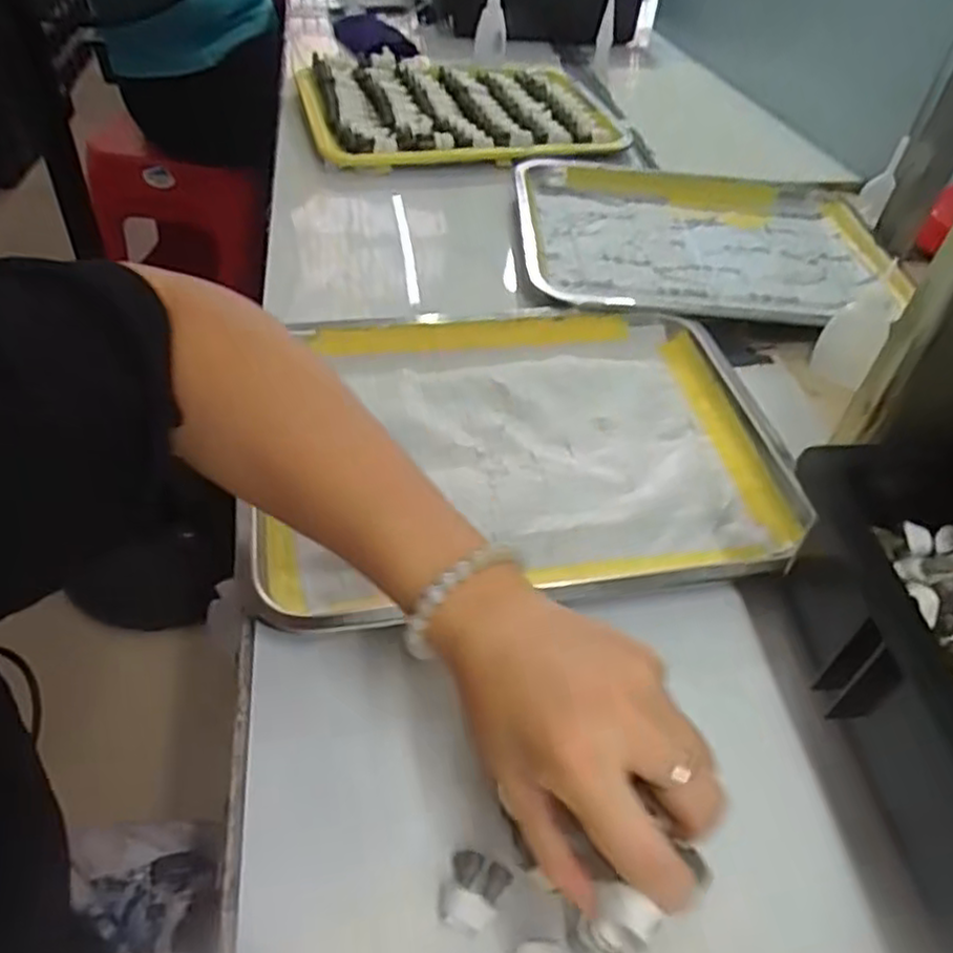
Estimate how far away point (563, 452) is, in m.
0.485
